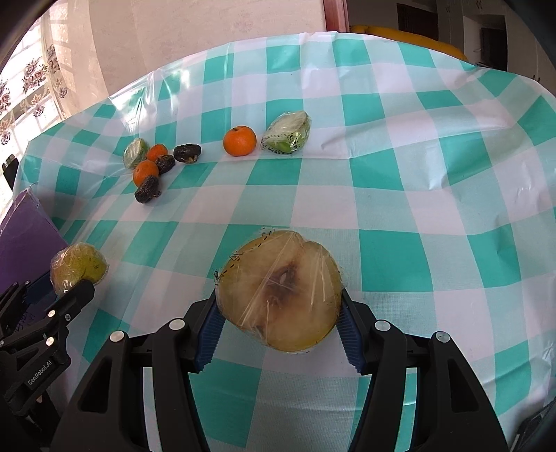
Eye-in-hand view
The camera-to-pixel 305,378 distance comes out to 102 millimeters.
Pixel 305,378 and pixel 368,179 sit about 193 millimeters from each other.
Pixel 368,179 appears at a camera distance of 210 millimeters.
